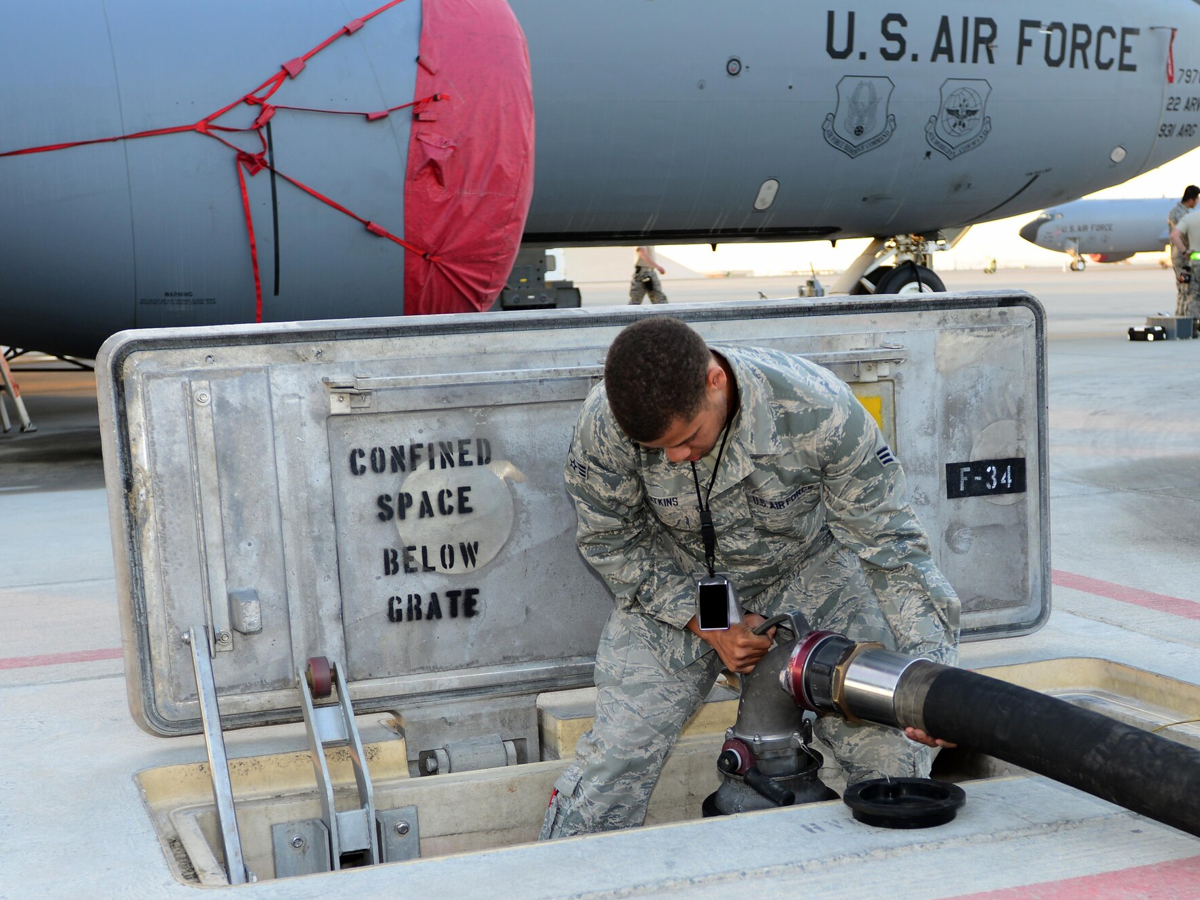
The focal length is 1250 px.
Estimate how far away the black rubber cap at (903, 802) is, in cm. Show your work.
Edge pixels: (843, 801), (965, 801)
Actual size ≈ 25.7 cm
Apparent size = 965 - 843 = 122 px
Depth = focal length × actual size / apparent size = 1250 × 25.7 / 122 = 263.3 cm
